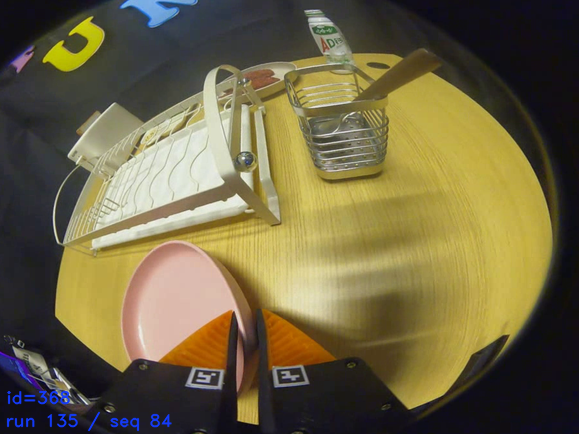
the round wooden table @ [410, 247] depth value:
14.9 centimetres
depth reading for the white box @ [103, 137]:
33.0 centimetres
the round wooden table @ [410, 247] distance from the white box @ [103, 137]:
62.4 centimetres
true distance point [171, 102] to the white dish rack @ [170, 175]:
48.4 centimetres
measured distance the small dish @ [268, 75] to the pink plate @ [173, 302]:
51.7 centimetres
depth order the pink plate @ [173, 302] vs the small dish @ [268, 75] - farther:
the small dish
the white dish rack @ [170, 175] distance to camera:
29.8 centimetres
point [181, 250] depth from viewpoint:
18.1 centimetres
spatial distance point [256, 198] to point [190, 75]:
63.1 centimetres
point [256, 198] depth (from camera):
15.4 centimetres
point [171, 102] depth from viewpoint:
53.5 centimetres
